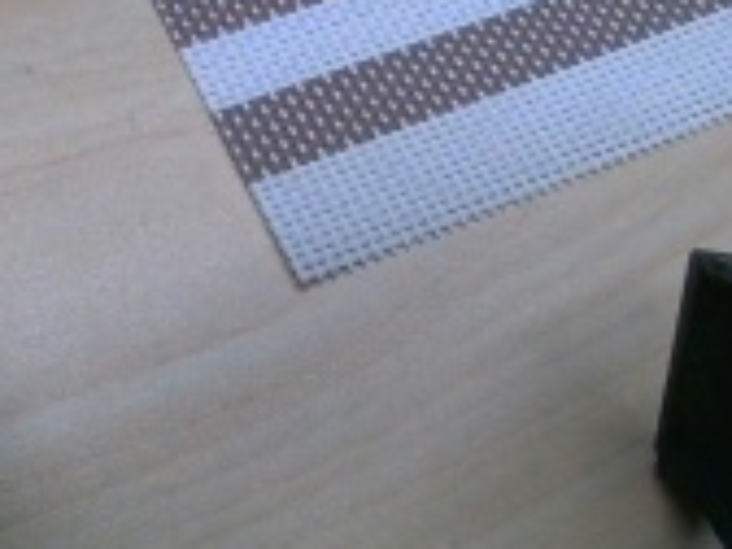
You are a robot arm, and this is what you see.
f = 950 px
Question: what depth is the spot at x=324, y=363 at
No need to be exact.
Answer: approximately 11 cm

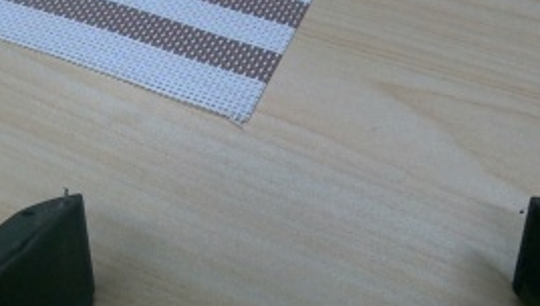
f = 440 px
Question: what depth is the spot at x=156, y=278 at
No need to be exact.
Answer: approximately 10 cm

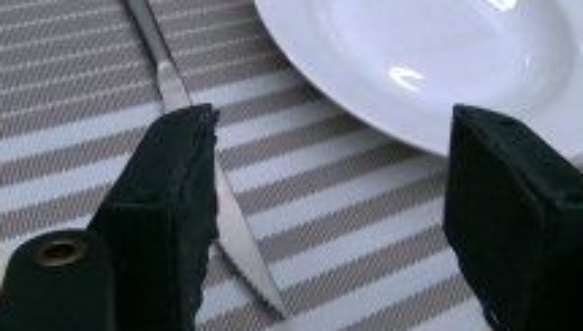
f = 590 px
Question: what depth is the spot at x=581, y=212 at
No need to be exact.
Answer: approximately 7 cm

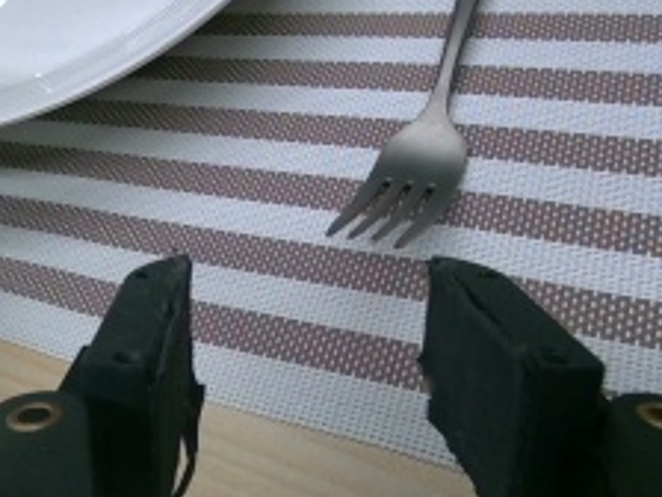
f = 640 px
Question: what depth is the spot at x=25, y=102 at
No need to be exact.
Answer: approximately 18 cm

